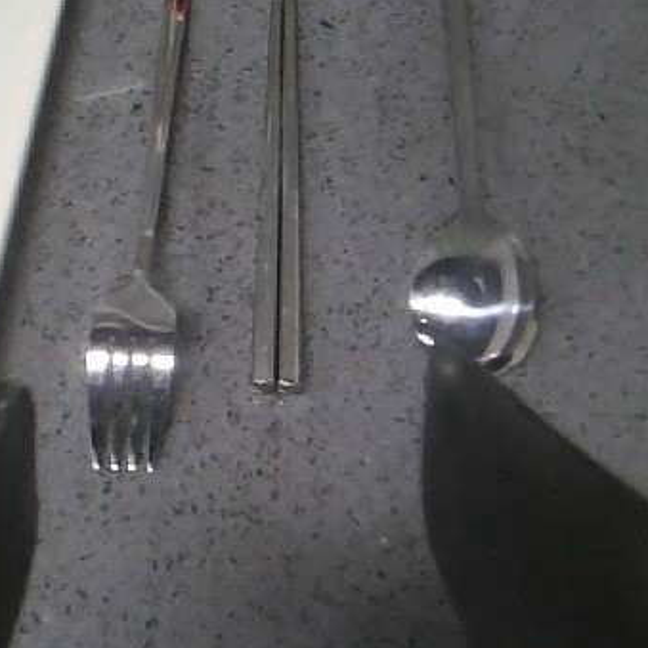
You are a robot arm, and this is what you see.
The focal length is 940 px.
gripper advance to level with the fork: 139 mm
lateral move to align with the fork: 27 mm left
